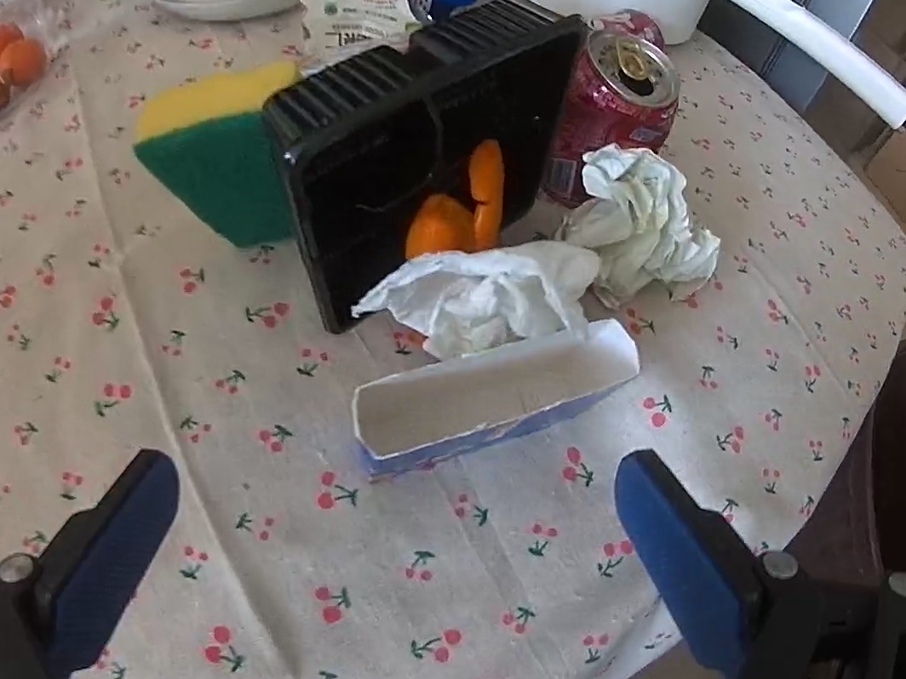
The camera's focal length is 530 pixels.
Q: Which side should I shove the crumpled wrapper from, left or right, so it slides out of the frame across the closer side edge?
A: left
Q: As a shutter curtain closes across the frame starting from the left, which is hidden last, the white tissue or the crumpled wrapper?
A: the crumpled wrapper
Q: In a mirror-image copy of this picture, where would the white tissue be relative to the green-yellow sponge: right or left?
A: left
